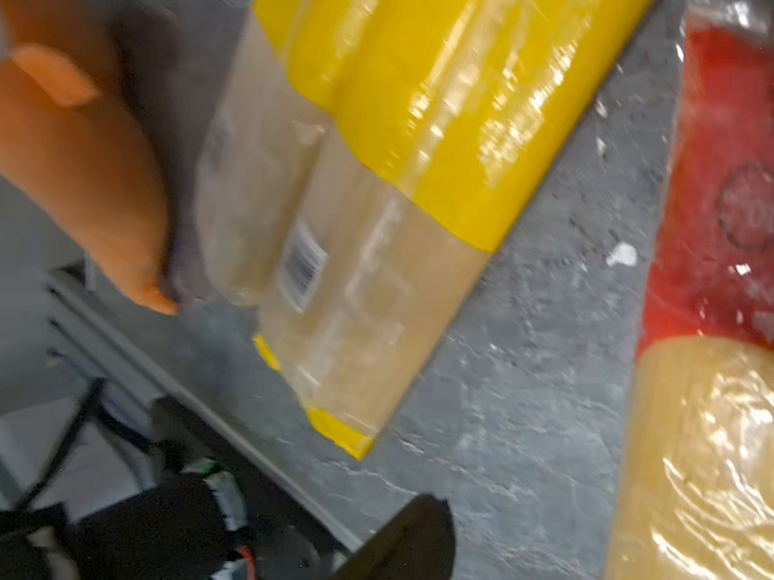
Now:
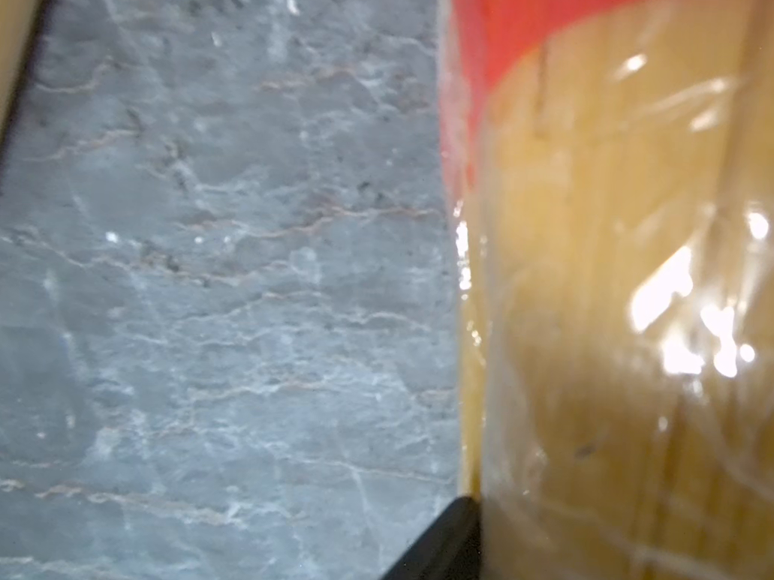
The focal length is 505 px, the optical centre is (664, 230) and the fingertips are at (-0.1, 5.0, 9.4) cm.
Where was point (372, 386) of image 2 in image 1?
[588, 439]
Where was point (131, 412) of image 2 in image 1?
[480, 428]
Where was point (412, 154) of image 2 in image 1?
[621, 335]
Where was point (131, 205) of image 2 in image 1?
[504, 334]
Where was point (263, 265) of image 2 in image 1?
[551, 371]
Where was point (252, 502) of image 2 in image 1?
[522, 487]
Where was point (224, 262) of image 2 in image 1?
[536, 366]
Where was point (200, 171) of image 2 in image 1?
[534, 325]
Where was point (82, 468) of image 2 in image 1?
[452, 451]
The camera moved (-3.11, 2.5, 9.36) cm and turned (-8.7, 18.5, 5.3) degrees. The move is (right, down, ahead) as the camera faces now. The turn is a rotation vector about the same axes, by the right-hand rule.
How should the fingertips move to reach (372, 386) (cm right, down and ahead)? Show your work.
Match in image 1: (588, 439)
Lens distortion: small
Corrected for the turn = (588, 439) rotated by (8.7, -18.5, -5.3) degrees = (434, 383)
Shift in x = 434 − 372 = 62 px
Pixels from centre = 434 − 664 = -230 px
Depth = (focal length × move right − pixels from centre × move ahead) ÷ shift = (505 × (-3.11) − (-230) × 9.36) ÷ 62 = (-1570.55 − (-2152.8)) ÷ 62 = 582.25 ÷ 62 = 9.4 cm
Right of the camera ≈ -5.4 cm
Down from the camera ≈ 2.7 cm
From the fingertips = (right, down, depth) − fingertips = (-5.4, 2.7, 9.4) − (-0.1, 5.0, 9.4) = (-5.3, -2.3, 0.0) cm
Between the fingers? no
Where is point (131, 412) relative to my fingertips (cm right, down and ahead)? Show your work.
Match in image 1: (480, 428)
Lens distortion: small
Corrected for the turn = (480, 428) rotated by (8.7, -18.5, -5.3) degrees = (300, 397)
Shift in x = 300 − 131 = 169 px
Pixels from centre = 300 − 664 = -364 px
Depth = (focal length × move right − pixels from centre × move ahead) ÷ shift = (505 × (-3.11) − (-364) × 9.36) ÷ 169 = (-1570.55 − (-3407.04)) ÷ 169 = 1836.49 ÷ 169 = 10.9 cm
Right of the camera ≈ -11.5 cm
Down from the camera ≈ 3.7 cm
From the fingertips = (right, down, depth) − fingertips = (-11.5, 3.7, 10.9) − (-0.1, 5.0, 9.4) = (-11.4, -1.3, 1.5) cm
Between the fingers? no
